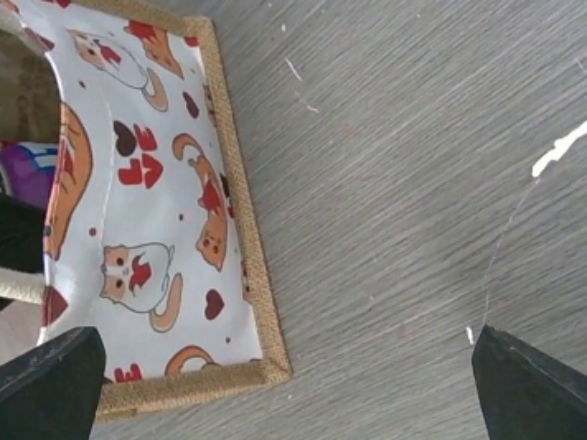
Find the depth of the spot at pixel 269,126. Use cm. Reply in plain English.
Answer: From the lens, the spot at pixel 269,126 is about 37.1 cm away.
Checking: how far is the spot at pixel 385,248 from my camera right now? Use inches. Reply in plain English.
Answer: In this image, the depth of the spot at pixel 385,248 is roughly 12.8 in.
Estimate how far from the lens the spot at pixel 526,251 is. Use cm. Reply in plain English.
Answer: The estimated depth of the spot at pixel 526,251 from the camera is 28.5 cm.
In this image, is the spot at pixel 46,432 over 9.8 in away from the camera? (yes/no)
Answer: no
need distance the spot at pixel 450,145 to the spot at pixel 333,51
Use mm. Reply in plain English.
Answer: The Euclidean distance from the spot at pixel 450,145 to the spot at pixel 333,51 measures 86 mm.
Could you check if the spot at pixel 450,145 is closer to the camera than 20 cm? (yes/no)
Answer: no
